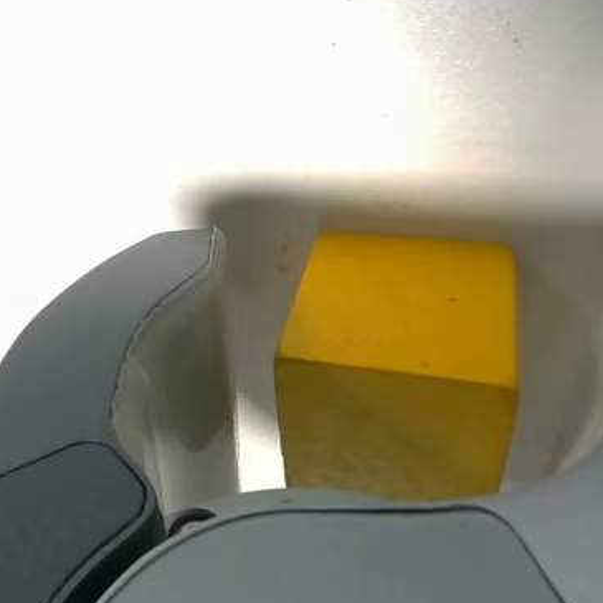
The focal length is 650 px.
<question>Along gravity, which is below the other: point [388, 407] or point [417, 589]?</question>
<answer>Of point [388, 407] and point [417, 589], point [388, 407] is lower.</answer>
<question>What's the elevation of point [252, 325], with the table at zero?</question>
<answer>Point [252, 325] is 0.0 cm above the table.</answer>
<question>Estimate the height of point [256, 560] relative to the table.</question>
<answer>Point [256, 560] is 9.1 cm above the table.</answer>
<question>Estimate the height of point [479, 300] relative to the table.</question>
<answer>Relative to the table, the height of point [479, 300] is 1.9 cm.</answer>
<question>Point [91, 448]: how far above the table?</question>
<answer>Relative to the table, the height of point [91, 448] is 8.0 cm.</answer>
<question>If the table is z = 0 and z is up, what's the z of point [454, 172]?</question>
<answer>Measured up from the table, point [454, 172] is at 0.0 cm.</answer>
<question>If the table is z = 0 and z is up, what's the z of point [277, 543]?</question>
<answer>Relative to the table, the height of point [277, 543] is 8.9 cm.</answer>
